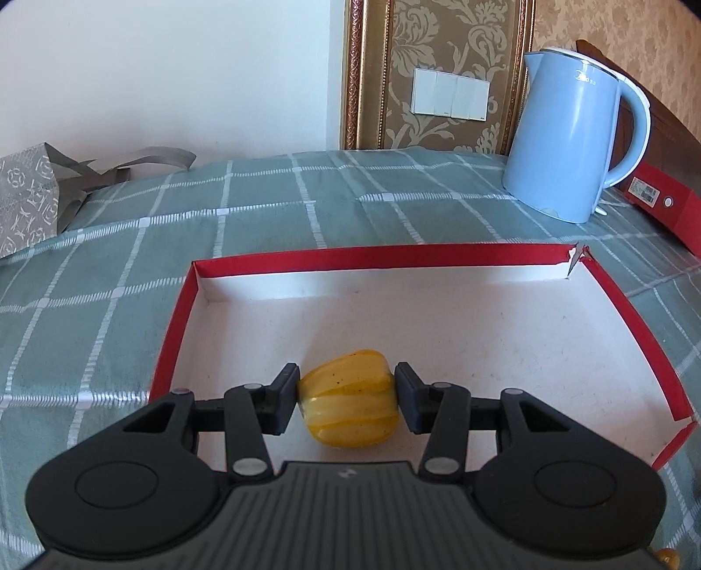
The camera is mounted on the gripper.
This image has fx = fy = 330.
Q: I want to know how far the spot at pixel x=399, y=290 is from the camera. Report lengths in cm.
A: Approximately 23.0 centimetres.
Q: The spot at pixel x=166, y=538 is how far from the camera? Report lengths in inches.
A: 1.4 inches, roughly.
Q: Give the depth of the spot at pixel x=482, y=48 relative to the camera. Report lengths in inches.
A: Looks like 18.4 inches.
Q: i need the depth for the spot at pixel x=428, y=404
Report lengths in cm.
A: Depth: 10.1 centimetres.
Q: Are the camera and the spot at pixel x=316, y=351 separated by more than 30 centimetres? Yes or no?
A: No.
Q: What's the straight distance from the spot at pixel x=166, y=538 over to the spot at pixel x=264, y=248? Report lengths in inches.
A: About 10.0 inches, straight-line.
